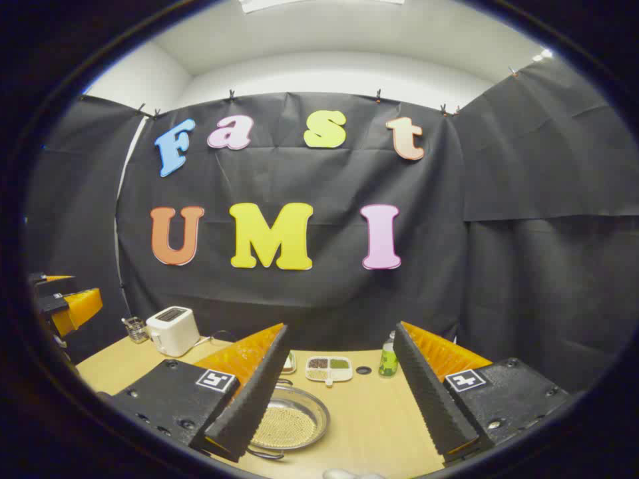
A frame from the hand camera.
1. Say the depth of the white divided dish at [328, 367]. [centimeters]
60.6cm
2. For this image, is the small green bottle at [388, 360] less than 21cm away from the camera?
no
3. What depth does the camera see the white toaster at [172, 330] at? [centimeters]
54.1cm
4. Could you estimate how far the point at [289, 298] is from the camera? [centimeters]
86.4cm
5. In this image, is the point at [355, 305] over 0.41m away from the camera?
yes
